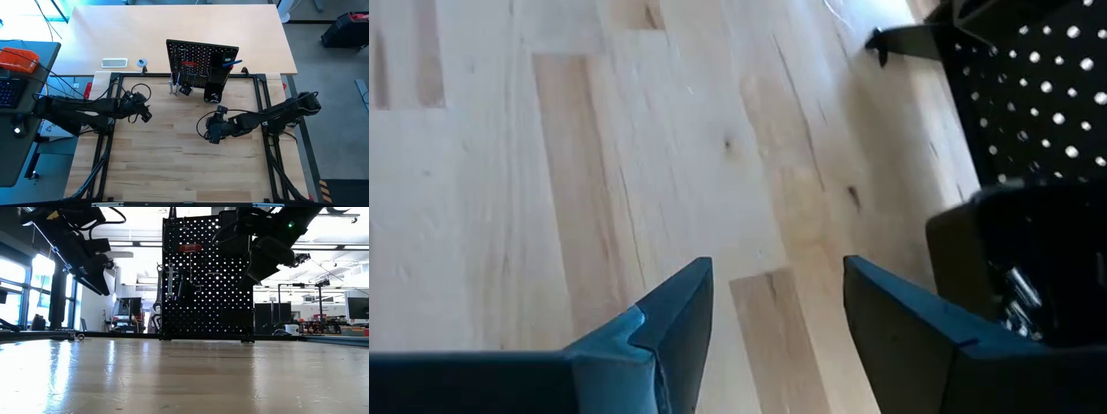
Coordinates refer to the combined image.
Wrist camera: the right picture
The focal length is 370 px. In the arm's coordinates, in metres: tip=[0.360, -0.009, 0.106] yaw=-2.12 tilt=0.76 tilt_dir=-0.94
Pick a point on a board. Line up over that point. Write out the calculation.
Board: at (1045, 85)
Where the gripper would land: (693, 303)
Offset right in the image ~ 0.234 m
Offset up in the image ~ 0.155 m
Image right, in the arm's axes = (cos(yaw), sin(yaw)) = (cos(-2.12), sin(-2.12)) = (-0.522, -0.853)
Image up, in the arm's axes = (-sin(yaw), cos(yaw)) = (0.853, -0.522)
Move = offset right * image right + offset up * image up = 0.234 * (-0.522, -0.853) + 0.155 * (0.853, -0.522) = (0.010, -0.281) m
Target = tip + move = (0.360, -0.009) + (0.010, -0.281) = (0.370, -0.290) m
Distance to move = sqrt(0.010**2 + (-0.281)**2) = 0.281 m
Lined up before the move (within 0.02 m)? 0.281 >= 0.02, so no
